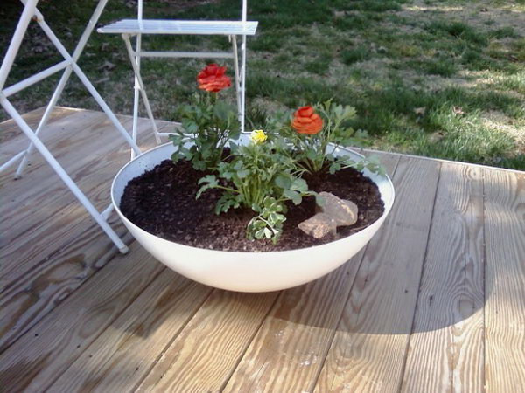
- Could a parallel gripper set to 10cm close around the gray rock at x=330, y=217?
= yes
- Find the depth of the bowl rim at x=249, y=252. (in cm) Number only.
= 130
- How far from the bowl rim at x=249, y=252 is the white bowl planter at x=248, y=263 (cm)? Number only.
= 2
